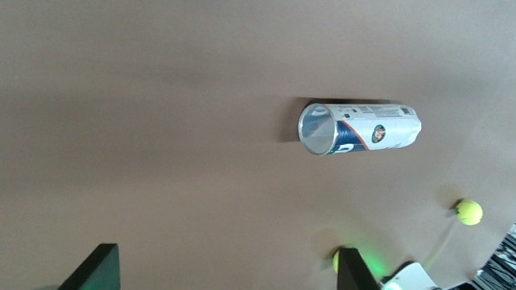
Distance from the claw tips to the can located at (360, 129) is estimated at 0.408 metres.
